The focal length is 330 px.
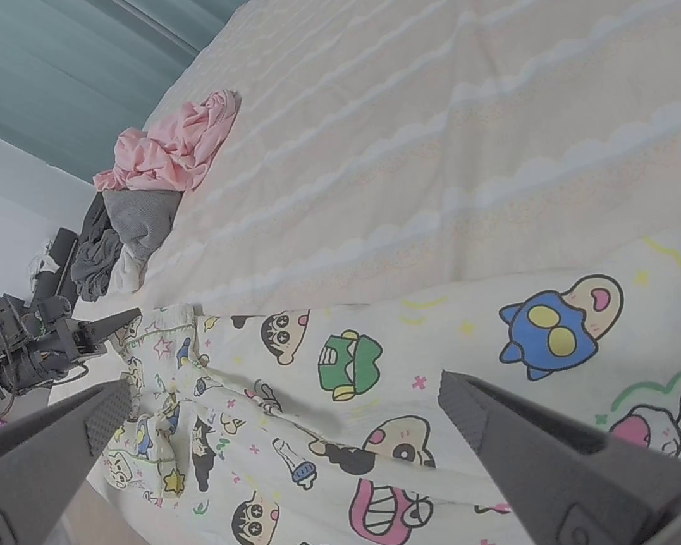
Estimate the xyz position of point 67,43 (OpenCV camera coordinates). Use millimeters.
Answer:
(-1400, -1180, 1064)

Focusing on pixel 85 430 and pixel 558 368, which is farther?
pixel 558 368

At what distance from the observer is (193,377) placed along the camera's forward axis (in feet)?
0.895

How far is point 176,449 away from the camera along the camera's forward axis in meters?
0.272

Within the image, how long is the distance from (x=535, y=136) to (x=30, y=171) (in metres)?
2.961

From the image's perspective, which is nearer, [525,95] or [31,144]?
[525,95]

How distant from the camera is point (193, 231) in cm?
44.3

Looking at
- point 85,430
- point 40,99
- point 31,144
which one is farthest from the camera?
point 31,144

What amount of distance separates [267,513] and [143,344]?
9.10 inches

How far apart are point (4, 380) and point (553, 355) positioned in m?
0.540

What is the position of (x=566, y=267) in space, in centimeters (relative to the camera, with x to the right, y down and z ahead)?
(11.3, 0.1, 15.2)

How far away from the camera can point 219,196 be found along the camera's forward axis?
16.70 inches

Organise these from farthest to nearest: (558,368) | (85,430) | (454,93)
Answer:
(454,93), (558,368), (85,430)

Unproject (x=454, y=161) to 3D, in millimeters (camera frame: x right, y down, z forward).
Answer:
(78, -71, 209)

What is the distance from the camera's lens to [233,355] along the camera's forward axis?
0.273m

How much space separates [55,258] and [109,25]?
5.675 feet

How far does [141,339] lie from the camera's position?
33.3 cm

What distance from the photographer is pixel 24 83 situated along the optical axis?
1.177 meters

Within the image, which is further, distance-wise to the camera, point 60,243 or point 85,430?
point 60,243

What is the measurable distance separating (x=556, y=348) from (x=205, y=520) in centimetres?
27.5

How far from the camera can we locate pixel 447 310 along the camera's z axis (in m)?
0.177

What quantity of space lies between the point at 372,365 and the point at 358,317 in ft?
0.105

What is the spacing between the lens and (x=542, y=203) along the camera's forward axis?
0.167m
